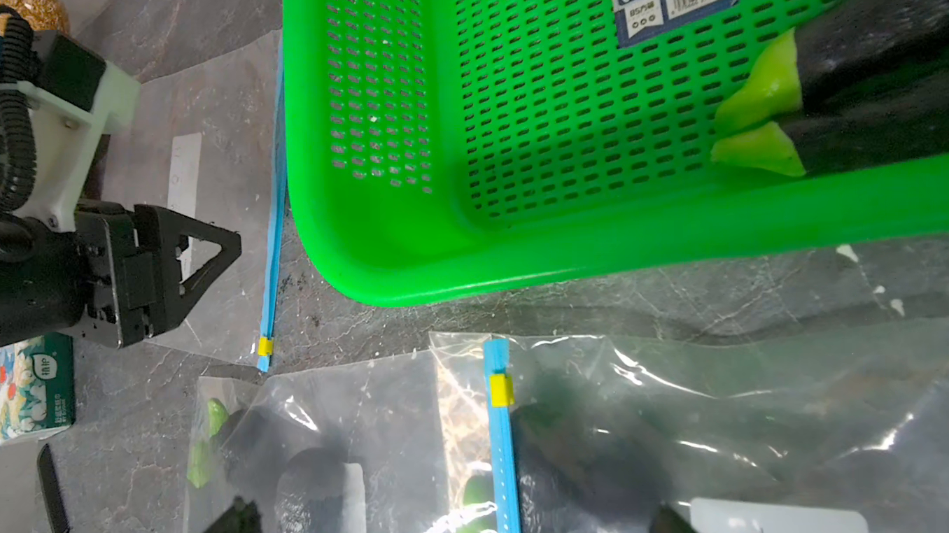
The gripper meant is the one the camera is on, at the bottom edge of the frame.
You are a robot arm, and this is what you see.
[request] Approach-axis distance from fingertips to the blue zipper strip at (498, 348), please.
A. 25.4cm
B. 12.5cm
C. 104.9cm
D. 51.6cm
[reply] B
[request] sideways offset the blue zipper strip at (498, 348) vs gripper
Use cm.
[reply] Right by 1.8cm.
[request] Give the two-axis move, ignoring depth, that centers the gripper on the green basket at (498, 150).
A. left by 2.1cm, up by 2.0cm
B. right by 2.1cm, up by 2.0cm
[reply] B
[request] What's the forward offset of the green basket at (498, 150) from the fingertips along the tool axis?
A. 20.9cm
B. 14.6cm
[reply] A
